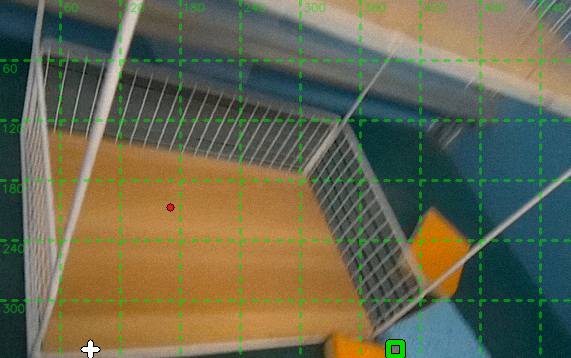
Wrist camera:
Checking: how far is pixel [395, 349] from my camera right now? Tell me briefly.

Roughly 42 centimetres.

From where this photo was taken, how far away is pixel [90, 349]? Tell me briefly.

Maybe 27 centimetres.

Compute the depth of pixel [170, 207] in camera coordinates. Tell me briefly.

Roughly 39 centimetres.

